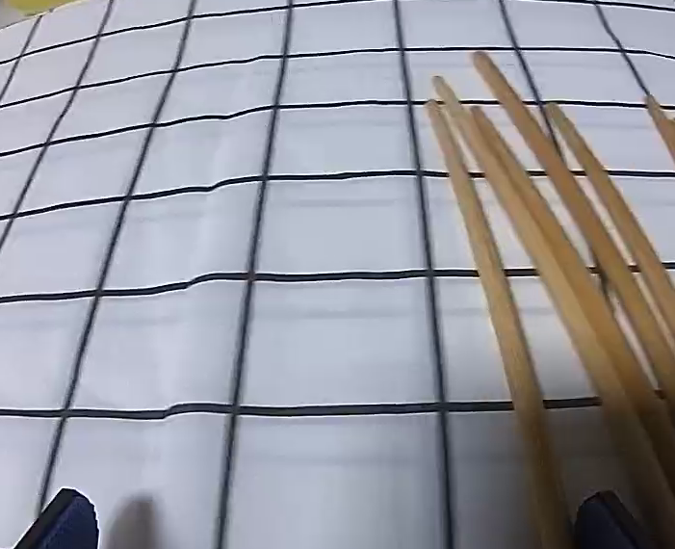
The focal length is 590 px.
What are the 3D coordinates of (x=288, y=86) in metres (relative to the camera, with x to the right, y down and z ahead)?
(-0.018, -0.072, 0.217)

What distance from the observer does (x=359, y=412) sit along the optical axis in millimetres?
130

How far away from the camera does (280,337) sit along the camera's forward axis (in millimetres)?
145

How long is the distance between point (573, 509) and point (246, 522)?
0.230 ft

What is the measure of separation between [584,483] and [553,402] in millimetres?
21

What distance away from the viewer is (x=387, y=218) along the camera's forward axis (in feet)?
0.552

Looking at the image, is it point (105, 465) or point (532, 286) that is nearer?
point (105, 465)

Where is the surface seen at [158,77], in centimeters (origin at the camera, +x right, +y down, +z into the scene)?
(-7.5, -8.4, 23.2)

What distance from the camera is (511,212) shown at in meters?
0.164

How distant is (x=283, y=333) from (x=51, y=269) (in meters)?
0.082

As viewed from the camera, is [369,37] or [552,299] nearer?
[552,299]

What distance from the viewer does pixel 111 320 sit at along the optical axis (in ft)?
0.509

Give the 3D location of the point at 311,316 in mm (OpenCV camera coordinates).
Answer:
(-7, 11, 149)

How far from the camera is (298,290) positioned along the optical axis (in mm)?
154

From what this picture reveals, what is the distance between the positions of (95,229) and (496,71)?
15.5 centimetres

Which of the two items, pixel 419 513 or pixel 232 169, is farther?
pixel 232 169

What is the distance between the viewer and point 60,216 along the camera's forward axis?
0.610 ft

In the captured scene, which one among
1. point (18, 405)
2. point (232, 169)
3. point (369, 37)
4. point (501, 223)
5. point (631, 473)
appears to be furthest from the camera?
point (369, 37)

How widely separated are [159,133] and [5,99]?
10.7 cm

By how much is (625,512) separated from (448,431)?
1.76 inches

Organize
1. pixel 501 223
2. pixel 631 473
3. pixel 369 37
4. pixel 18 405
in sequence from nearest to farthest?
pixel 631 473 → pixel 18 405 → pixel 501 223 → pixel 369 37

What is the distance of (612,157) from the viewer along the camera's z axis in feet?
0.585

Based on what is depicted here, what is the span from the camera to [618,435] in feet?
0.391
